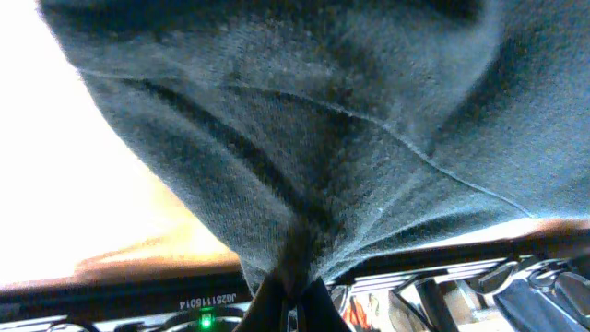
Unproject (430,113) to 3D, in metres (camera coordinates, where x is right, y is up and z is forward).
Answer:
(0.063, 0.024, 0.138)

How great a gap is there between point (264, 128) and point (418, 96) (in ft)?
0.224

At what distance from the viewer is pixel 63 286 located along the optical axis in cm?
22.5

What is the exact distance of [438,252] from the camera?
1.098 ft

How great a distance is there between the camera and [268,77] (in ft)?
0.364

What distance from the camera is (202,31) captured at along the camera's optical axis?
0.302 feet

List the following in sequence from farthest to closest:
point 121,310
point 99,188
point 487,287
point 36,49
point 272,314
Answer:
point 487,287
point 121,310
point 99,188
point 36,49
point 272,314

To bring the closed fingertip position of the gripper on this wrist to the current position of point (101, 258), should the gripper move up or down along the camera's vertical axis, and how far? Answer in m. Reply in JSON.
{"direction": "down", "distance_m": 0.029}

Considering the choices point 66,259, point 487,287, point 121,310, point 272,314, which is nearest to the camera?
point 272,314

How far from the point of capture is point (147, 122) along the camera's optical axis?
0.376ft

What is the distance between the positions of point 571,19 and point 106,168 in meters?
0.204

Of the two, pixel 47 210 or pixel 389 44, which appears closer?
pixel 389 44

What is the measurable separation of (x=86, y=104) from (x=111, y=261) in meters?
0.145

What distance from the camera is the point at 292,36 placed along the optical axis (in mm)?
99

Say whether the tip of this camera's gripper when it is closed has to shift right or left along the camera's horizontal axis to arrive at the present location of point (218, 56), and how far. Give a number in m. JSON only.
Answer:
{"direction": "left", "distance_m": 0.025}

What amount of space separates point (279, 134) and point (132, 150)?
6.4cm

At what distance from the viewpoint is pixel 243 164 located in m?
0.128

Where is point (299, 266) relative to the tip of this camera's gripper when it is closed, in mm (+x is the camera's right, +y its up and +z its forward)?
(2, 6, -11)

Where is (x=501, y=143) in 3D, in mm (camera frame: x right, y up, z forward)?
(110, 12, 158)

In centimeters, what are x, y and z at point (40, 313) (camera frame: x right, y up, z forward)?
(-18.9, -10.8, 21.9)

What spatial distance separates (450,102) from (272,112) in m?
0.083

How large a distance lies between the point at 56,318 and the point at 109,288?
0.118 feet

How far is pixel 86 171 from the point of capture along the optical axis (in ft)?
0.441

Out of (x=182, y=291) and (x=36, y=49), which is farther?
(x=182, y=291)

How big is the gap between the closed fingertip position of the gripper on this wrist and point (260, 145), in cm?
5.6

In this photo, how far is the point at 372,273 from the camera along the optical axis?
306mm

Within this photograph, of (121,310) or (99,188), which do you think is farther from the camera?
(121,310)
